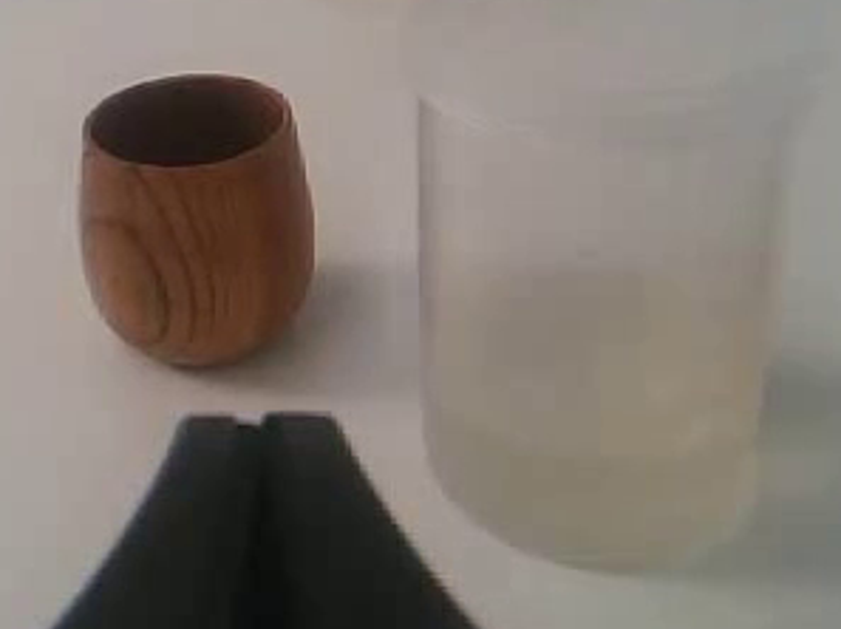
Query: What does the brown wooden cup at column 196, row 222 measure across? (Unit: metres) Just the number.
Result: 0.070
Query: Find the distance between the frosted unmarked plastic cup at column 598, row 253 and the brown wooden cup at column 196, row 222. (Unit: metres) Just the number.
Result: 0.126
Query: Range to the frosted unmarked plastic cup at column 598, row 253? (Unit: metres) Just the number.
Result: 0.319
